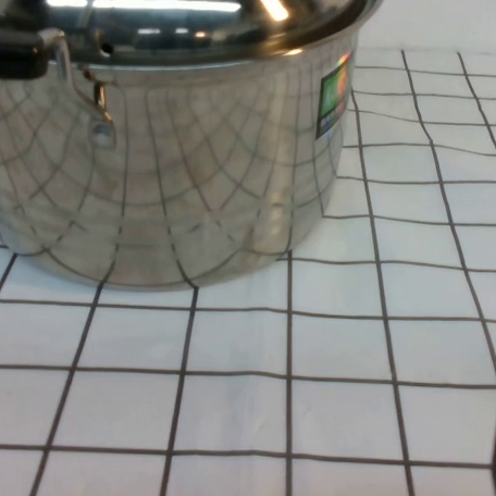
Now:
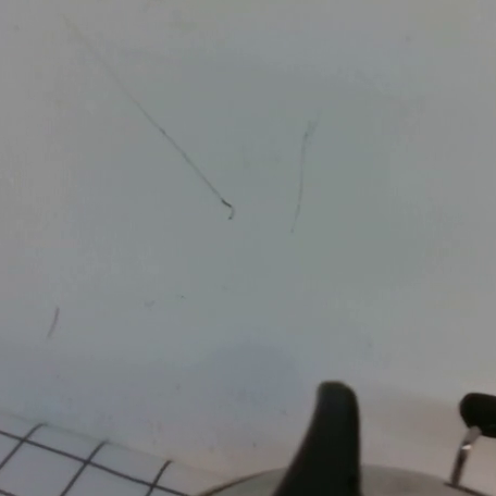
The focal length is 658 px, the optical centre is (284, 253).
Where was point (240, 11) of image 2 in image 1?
out of view
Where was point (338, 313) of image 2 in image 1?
out of view
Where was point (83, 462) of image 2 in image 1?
out of view
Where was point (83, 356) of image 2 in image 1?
out of view
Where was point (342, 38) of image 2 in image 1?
out of view
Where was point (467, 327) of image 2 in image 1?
out of view
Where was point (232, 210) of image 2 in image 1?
out of view
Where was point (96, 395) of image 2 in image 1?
out of view
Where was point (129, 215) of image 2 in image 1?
out of view
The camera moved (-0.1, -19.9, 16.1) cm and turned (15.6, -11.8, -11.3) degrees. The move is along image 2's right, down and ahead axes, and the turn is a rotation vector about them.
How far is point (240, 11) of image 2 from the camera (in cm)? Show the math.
Match in image 1: out of view, so can't triangulate
Estimated depth ~ 29.6 cm
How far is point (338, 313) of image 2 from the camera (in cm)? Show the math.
Match in image 1: out of view, so can't triangulate
Estimated depth ~ 34.7 cm
